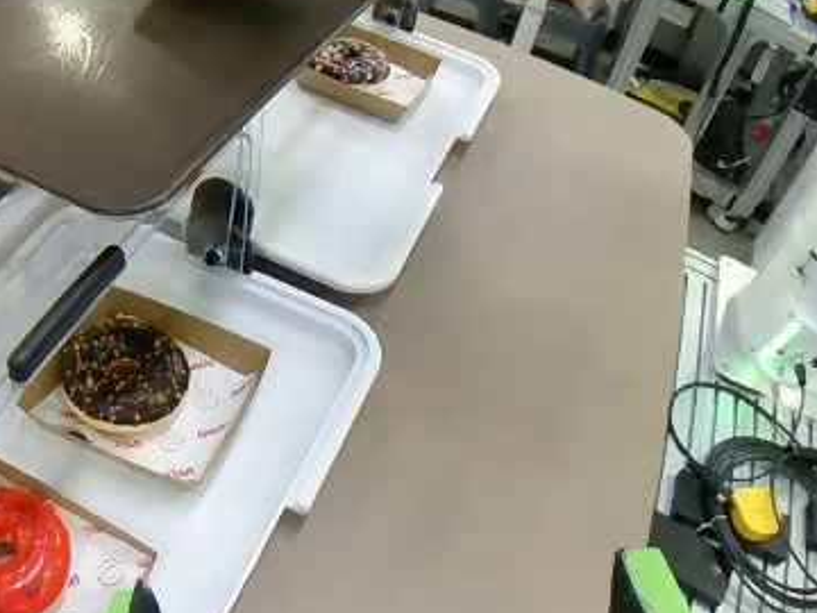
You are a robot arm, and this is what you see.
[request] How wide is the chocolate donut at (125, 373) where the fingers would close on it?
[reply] 3.6 inches
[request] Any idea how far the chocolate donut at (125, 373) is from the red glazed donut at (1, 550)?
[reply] 6.1 inches
